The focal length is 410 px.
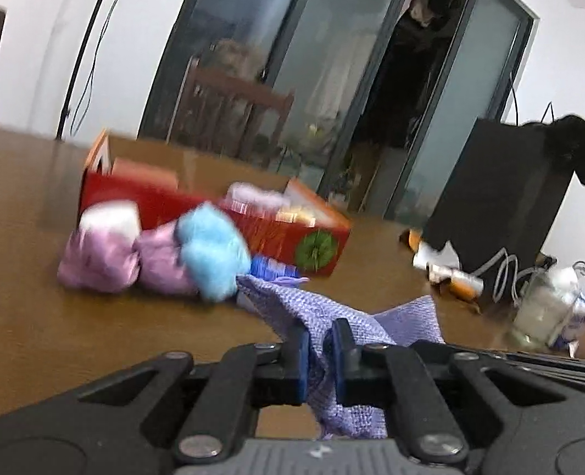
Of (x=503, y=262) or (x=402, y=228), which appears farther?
(x=402, y=228)

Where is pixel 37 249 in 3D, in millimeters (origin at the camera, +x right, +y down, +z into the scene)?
(-241, 12, 334)

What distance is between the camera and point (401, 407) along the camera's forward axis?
2.90 inches

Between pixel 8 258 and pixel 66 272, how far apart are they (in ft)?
0.21

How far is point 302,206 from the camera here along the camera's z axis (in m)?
0.64

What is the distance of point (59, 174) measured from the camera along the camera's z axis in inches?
20.58

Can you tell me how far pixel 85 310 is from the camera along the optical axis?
0.29 m

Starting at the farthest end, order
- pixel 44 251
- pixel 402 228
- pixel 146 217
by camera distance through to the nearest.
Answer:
pixel 402 228 → pixel 146 217 → pixel 44 251

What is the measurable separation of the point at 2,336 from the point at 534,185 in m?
0.79

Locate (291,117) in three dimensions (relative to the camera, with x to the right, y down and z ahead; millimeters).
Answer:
(-12, -693, 2309)

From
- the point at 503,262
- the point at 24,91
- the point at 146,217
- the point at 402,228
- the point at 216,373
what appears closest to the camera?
the point at 216,373

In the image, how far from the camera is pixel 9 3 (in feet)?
4.18

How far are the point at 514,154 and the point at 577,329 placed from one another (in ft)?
1.16

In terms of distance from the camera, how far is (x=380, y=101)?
247.3 cm

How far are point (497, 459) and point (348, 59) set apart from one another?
246.2cm

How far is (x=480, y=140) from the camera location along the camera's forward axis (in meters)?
0.81

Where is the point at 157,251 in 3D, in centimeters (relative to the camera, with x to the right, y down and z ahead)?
(-11.5, 1.2, 33.8)

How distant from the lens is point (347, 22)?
7.040 ft

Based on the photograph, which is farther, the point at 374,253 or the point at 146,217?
the point at 374,253

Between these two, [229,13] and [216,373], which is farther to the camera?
[229,13]

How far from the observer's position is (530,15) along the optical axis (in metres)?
2.37

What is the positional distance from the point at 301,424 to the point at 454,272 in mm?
487

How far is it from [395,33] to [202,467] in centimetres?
267.2
